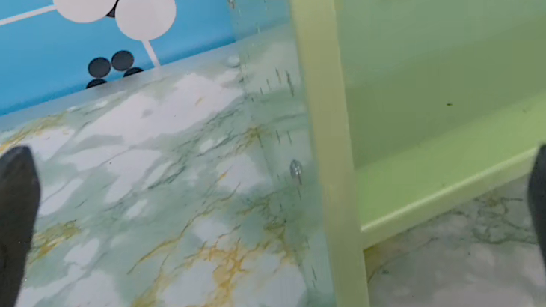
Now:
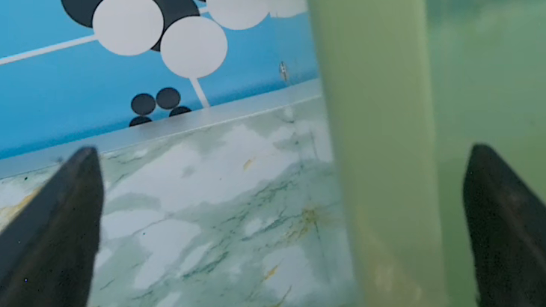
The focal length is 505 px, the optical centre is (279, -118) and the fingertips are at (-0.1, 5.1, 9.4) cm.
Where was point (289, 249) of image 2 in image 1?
[237, 157]
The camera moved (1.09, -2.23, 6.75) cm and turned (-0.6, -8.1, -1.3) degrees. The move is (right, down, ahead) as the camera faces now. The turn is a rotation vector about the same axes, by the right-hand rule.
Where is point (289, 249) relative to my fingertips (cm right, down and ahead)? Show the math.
In image 1: (237, 157)
Lens distortion: small
With the camera's turn undone = (237, 157) rotated by (0.6, 8.1, 1.3) degrees = (302, 149)
Parallax in y = 149 − 249 = -100 px
Pixels from centre = 149 − (-118) = 267 px
Depth = (focal length × move down − pixels from centre × move ahead) / parallax = (505 × (-2.23) − 267 × 6.75) / (-100) = (-1126.15 − 1802.25) / (-100) = -2928.4 / (-100) = 29.3 cm
Right of the camera ≈ 0.5 cm
Down from the camera ≈ 20.0 cm
From the fingertips = (right, down, depth) − fingertips = (0.5, 20.0, 29.3) − (-0.1, 5.1, 9.4) = (0.6, 14.9, 19.9) cm
Is that point where the fingertips would close? no
